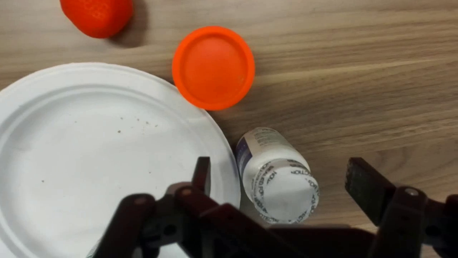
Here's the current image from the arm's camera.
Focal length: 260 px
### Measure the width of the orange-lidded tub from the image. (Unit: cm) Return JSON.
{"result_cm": 5}

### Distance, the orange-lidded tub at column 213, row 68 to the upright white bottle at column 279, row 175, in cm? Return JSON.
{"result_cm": 8}

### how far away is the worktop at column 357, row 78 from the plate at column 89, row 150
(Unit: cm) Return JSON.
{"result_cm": 24}

